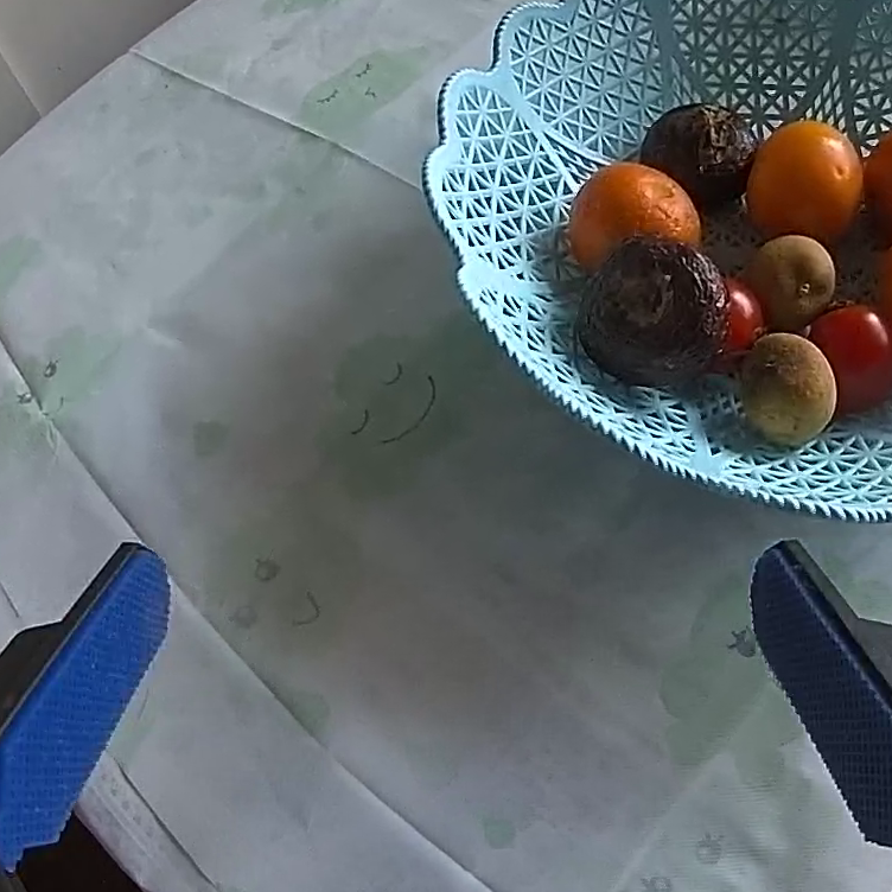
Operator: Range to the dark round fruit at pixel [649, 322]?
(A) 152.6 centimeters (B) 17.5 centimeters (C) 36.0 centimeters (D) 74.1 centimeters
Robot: (B)
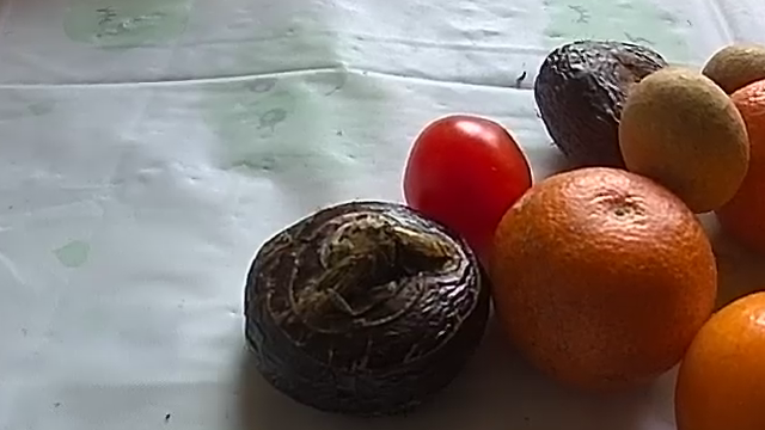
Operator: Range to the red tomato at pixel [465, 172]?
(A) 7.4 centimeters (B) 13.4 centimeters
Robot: (B)
